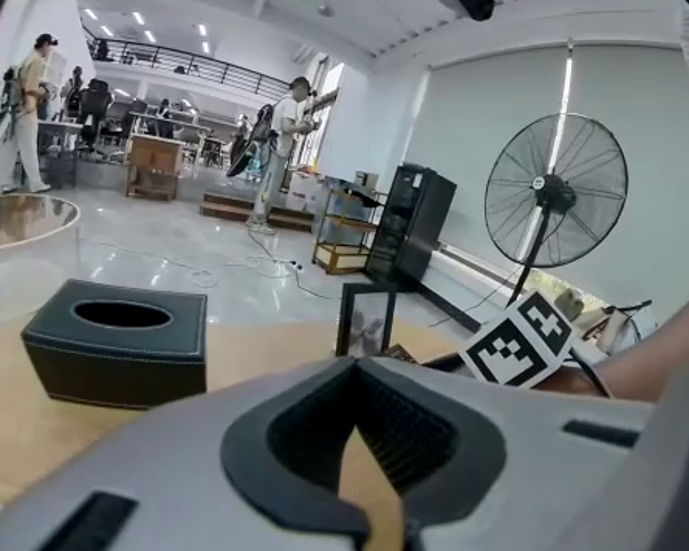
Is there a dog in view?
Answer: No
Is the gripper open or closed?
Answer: Can't tell for sure
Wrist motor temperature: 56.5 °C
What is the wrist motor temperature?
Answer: The wrist motor temperature is 56.5 °C.
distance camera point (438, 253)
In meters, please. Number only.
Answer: 2.19
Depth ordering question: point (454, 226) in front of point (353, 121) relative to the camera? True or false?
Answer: True.
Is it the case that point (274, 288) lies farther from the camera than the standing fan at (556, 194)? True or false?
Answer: True.
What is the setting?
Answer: A large indoor workspace
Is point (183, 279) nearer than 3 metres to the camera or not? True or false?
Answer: True.
